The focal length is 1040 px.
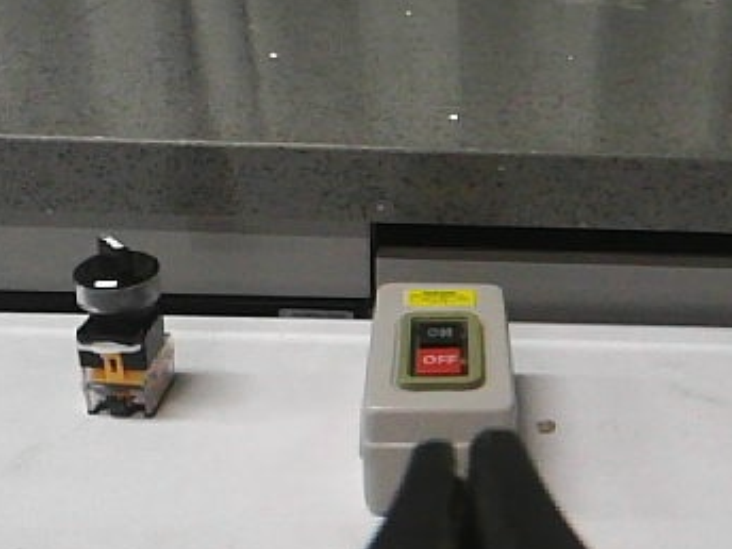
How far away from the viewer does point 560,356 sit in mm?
493

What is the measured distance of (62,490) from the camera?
420 millimetres

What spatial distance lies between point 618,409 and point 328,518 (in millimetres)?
138

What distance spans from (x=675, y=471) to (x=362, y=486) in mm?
123

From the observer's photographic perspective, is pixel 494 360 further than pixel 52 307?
No

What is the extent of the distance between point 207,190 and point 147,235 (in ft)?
0.143

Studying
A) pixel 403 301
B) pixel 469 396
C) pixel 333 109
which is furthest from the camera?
pixel 333 109

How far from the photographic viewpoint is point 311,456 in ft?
1.410

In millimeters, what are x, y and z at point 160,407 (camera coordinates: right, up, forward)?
(-89, -58, 470)

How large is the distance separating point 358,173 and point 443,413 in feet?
0.503

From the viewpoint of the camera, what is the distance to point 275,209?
0.503 metres

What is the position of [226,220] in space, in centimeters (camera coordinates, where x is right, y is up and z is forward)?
(-6.7, 2.7, 51.6)

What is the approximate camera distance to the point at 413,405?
37.8 cm

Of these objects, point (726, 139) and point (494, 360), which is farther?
point (726, 139)

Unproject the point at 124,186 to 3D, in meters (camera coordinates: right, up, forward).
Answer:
(-0.113, 0.042, 0.506)

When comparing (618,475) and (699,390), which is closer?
(618,475)

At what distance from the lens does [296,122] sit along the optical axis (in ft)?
1.711

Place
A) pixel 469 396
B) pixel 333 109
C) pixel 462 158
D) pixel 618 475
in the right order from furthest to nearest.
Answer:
pixel 333 109 > pixel 462 158 > pixel 618 475 > pixel 469 396

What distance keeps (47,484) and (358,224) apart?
17.9cm

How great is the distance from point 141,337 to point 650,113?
0.277 metres

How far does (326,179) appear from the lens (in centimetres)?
49.3

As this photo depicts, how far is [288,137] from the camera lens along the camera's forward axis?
500 mm

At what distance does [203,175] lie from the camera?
1.637 feet
